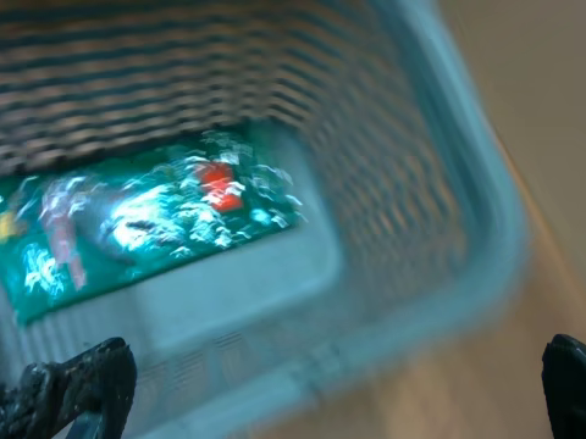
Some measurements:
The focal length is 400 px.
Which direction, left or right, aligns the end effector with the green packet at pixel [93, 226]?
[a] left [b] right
a

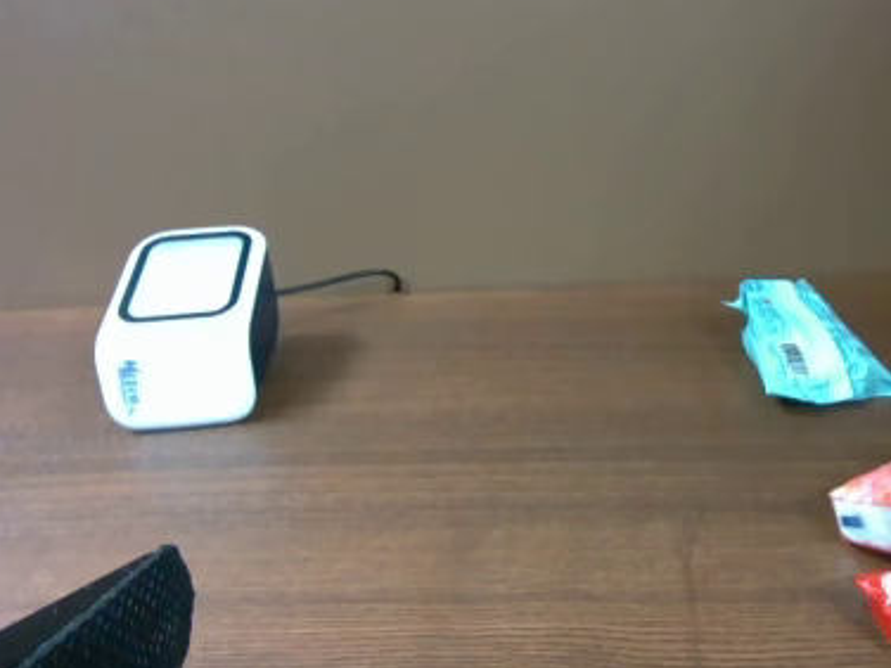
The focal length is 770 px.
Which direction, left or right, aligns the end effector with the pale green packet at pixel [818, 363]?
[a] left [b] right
b

